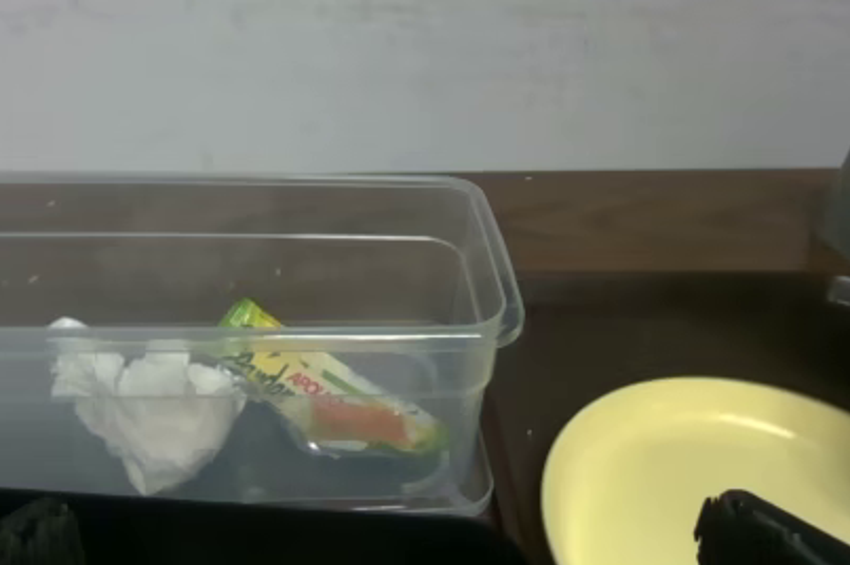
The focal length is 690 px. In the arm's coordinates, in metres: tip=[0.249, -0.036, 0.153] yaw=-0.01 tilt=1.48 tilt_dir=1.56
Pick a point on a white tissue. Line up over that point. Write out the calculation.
White tissue: at (159, 405)
Where the gripper would land: below the image
Gap right in the image ≈ -0.080 m
Gap up in the image ≈ 0.133 m
Image right, in the arm's axes = (cos(yaw), sin(yaw)) = (cos(-0.01), sin(-0.01)) = (1.000, -0.010)
Image up, in the arm's axes = (-sin(yaw), cos(yaw)) = (0.010, 1.000)
Move = gap right * image right + gap up * image up = -0.080 * (1.000, -0.010) + 0.133 * (0.010, 1.000) = (-0.079, 0.134) m
Target = tip + move = (0.249, -0.036) + (-0.079, 0.134) = (0.170, 0.098) m
Length of the move = sqrt((-0.079)^2 + 0.134^2) = 0.156 m
Already lined up (within 0.02 m)? 0.156 >= 0.02, so no
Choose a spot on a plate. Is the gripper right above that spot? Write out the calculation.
Plate: at (680, 439)
Where the gripper would land: below the image
Gap right in the image ≈ 0.154 m
Gap up in the image ≈ 0.186 m
Image right, in the arm's axes = (cos(yaw), sin(yaw)) = (cos(-0.01), sin(-0.01)) = (1.000, -0.010)
Image up, in the arm's axes = (-sin(yaw), cos(yaw)) = (0.010, 1.000)
Move = gap right * image right + gap up * image up = 0.154 * (1.000, -0.010) + 0.186 * (0.010, 1.000) = (0.156, 0.184) m
Target = tip + move = (0.249, -0.036) + (0.156, 0.184) = (0.405, 0.148) m
Length of the move = sqrt(0.156^2 + 0.184^2) = 0.241 m
Lined up (within 0.02 m)? 0.241 >= 0.02, so no
